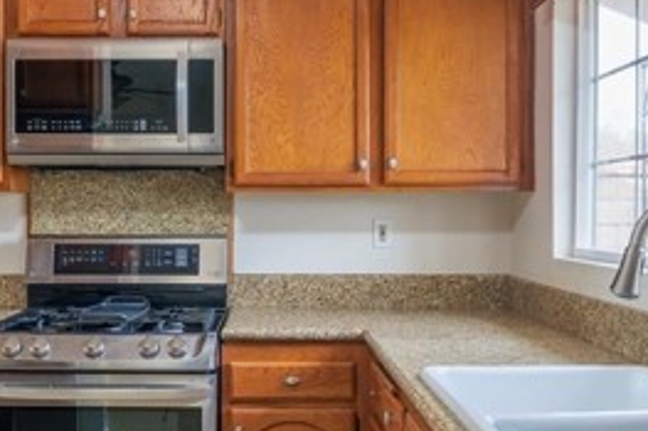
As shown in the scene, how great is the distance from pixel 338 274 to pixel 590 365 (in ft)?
4.59

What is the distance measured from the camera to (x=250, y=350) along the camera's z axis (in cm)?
264

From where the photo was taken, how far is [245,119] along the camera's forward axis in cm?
294

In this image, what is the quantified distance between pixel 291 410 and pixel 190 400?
306 millimetres

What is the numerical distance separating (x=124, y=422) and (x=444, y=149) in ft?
4.43

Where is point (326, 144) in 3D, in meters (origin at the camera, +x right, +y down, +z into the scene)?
(0.01, -0.23, 2.94)

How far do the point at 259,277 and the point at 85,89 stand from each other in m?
0.88

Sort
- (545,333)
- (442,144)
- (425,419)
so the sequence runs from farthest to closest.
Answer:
1. (442,144)
2. (545,333)
3. (425,419)

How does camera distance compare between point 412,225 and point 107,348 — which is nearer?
point 107,348

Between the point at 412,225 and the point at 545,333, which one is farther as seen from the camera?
the point at 412,225

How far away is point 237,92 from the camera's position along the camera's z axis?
9.66 feet

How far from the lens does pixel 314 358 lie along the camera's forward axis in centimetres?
263

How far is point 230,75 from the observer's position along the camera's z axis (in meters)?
2.96

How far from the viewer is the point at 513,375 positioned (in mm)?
1865

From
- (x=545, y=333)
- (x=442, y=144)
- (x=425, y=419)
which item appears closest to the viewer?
(x=425, y=419)

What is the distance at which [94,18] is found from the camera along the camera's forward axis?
2.97 m

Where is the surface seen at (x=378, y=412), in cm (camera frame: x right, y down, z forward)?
(15, 54, 237)

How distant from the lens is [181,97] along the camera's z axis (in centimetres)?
290

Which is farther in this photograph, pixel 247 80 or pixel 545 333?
pixel 247 80

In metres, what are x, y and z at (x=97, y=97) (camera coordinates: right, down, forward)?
(-0.73, -0.38, 2.90)

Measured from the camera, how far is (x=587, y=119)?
271 cm

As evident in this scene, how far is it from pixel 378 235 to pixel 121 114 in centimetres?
99

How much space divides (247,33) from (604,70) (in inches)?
45.0
